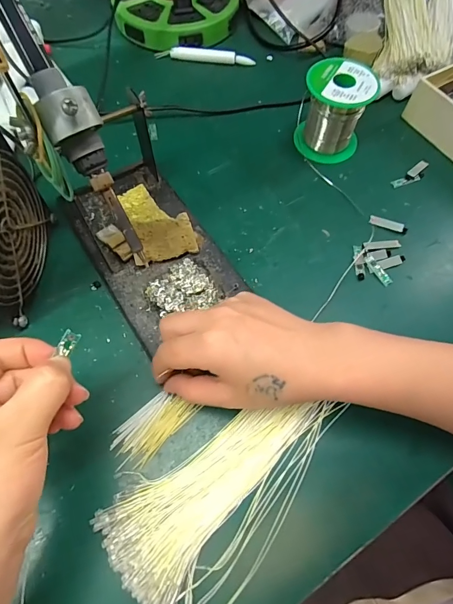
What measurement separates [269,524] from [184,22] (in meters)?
0.519

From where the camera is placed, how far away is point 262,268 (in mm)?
337

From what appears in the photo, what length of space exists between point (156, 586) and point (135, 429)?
0.313 feet

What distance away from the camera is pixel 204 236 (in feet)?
1.105

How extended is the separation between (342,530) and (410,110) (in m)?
0.413

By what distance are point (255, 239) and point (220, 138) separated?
13.5 centimetres

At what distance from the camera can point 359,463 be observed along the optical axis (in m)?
0.269

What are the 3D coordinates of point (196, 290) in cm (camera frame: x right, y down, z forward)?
(-2.5, -1.0, 31.1)

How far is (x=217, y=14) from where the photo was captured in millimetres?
434

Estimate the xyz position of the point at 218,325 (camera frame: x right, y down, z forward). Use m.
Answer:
(-0.005, 0.015, 0.231)

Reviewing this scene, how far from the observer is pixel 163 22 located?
1.421ft

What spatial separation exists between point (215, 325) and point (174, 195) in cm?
17.5

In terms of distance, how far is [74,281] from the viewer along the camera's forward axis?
1.072ft

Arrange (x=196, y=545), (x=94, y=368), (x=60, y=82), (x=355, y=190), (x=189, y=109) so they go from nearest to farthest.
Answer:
1. (x=60, y=82)
2. (x=196, y=545)
3. (x=94, y=368)
4. (x=355, y=190)
5. (x=189, y=109)

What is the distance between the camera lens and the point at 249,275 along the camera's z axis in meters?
0.333

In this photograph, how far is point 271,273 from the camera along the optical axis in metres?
0.335

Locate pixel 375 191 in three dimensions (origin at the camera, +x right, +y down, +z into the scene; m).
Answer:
(0.151, -0.112, 0.375)

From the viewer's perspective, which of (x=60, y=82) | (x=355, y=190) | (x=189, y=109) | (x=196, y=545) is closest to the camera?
(x=60, y=82)

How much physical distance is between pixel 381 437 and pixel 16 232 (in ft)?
1.044

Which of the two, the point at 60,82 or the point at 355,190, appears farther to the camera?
the point at 355,190

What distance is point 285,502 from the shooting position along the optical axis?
0.840ft

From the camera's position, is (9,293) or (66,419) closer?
(66,419)
